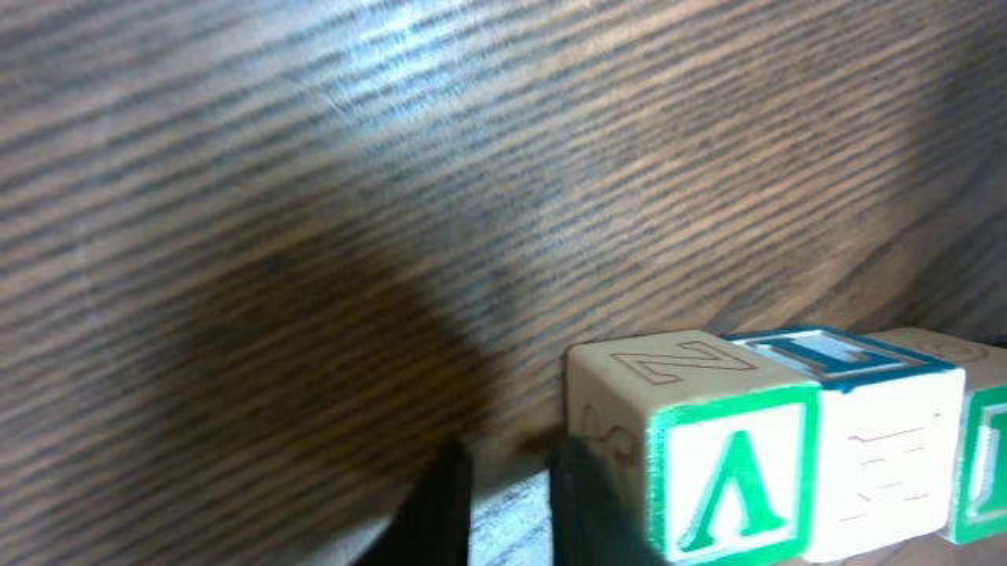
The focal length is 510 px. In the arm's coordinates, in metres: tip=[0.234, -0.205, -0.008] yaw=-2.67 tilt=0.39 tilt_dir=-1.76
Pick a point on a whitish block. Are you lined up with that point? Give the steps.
Whitish block: pixel (977, 519)
Going straight down, the gripper lands at: (495, 455)
Gap right in the image ≈ 0.084 m
Gap up in the image ≈ -0.008 m
Image right, in the arm's axes = (cos(yaw), sin(yaw)) = (cos(-2.67), sin(-2.67)) = (-0.891, -0.454)
Image up, in the arm's axes = (-sin(yaw), cos(yaw)) = (0.454, -0.891)
Move = gap right × image right + gap up × image up = 0.084 × (-0.891, -0.454) + (-0.008) × (0.454, -0.891) = (-0.078, -0.031) m
Goal = tip + move = (0.234, -0.205) + (-0.078, -0.031) = (0.156, -0.236) m
Distance to move = √((-0.078)² + (-0.031)²) = 0.084 m
Lined up (within 0.02 m)? 0.084 ≥ 0.02, so no
